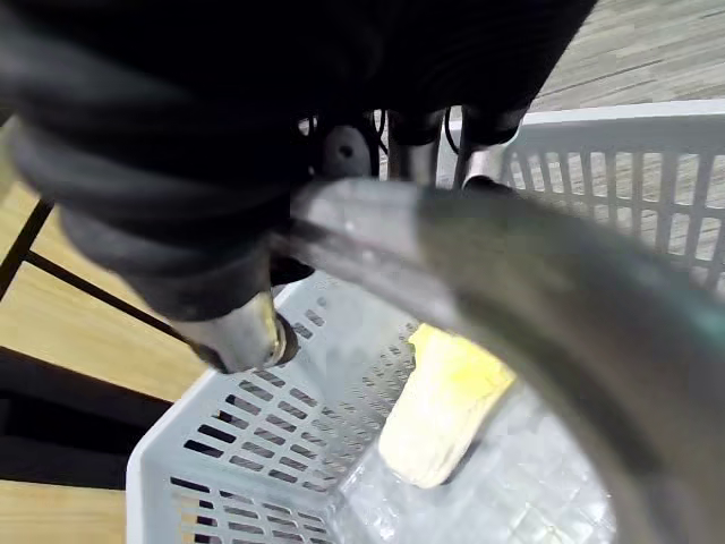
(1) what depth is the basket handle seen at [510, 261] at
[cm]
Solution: Roughly 5.3 cm.
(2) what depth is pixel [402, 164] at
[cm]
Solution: Roughly 10.8 cm.
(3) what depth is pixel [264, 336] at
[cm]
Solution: Roughly 9.0 cm.
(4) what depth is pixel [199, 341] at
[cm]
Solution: Roughly 8.2 cm.
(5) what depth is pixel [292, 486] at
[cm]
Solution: Roughly 28.1 cm.
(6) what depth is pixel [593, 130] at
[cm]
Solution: Roughly 18.5 cm.
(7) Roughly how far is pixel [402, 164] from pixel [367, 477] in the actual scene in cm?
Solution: Roughly 29.3 cm.
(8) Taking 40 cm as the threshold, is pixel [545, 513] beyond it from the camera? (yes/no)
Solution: No.
